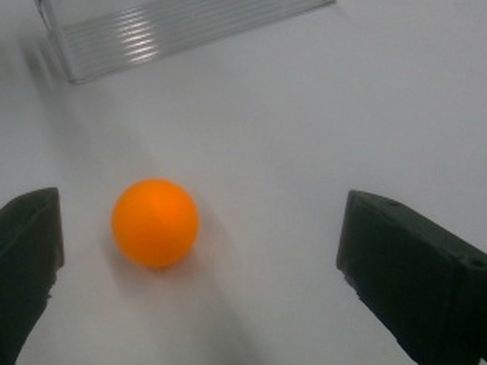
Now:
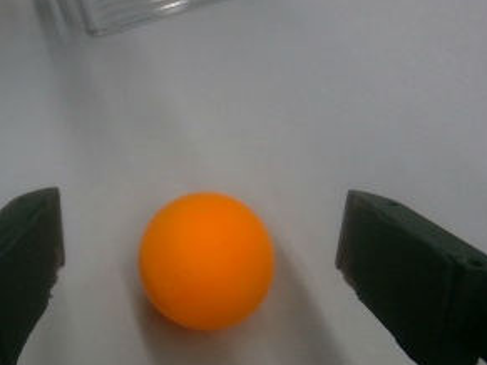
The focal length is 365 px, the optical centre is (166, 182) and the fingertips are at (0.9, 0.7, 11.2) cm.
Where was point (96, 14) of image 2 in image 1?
[75, 67]
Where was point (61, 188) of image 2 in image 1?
[59, 188]
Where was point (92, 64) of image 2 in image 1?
[73, 104]
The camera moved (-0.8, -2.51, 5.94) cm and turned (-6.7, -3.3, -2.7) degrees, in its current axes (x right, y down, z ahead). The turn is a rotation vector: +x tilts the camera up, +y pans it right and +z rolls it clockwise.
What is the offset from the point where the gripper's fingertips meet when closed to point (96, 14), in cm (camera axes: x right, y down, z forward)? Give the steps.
Match in image 1: (75, 67)
Lens distortion: small
Without the rotation = (75, 67) rotated by (6.7, 3.3, 2.7) degrees = (100, 16)
Disparity in x = 100 - 96 = 4 px, too small to triangulate
Depth by eye: about 21.5 cm
Right of the camera = (x - centre x) * depth / focal length = (96 - 166) * 21.5 / 365 = -4.1 cm
Down from the camera = (y - centre y) * depth / focal length = (14 - 182) * 21.5 / 365 = -9.9 cm
From the fingertips = (right, down, depth) - fingertips = (-4.1, -9.9, 21.5) - (0.9, 0.7, 11.2) = (-5.0, -10.6, 10.3) cm
Between the fingers? no
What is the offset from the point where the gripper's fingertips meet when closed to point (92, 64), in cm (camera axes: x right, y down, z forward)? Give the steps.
Match in image 1: (73, 104)
Lens distortion: small
Without the rotation = (73, 104) rotated by (6.7, 3.3, 2.7) degrees = (97, 55)
Disparity in y = 55 - 64 = -9 px, too small to triangulate
Depth by eye: about 19.9 cm
Right of the camera = (x - centre x) * depth / focal length = (92 - 166) * 19.9 / 365 = -4.0 cm
Down from the camera = (y - centre y) * depth / focal length = (64 - 182) * 19.9 / 365 = -6.4 cm
From the fingertips = (right, down, depth) - fingertips = (-4.0, -6.4, 19.9) - (0.9, 0.7, 11.2) = (-4.9, -7.1, 8.7) cm
Between the fingers? no
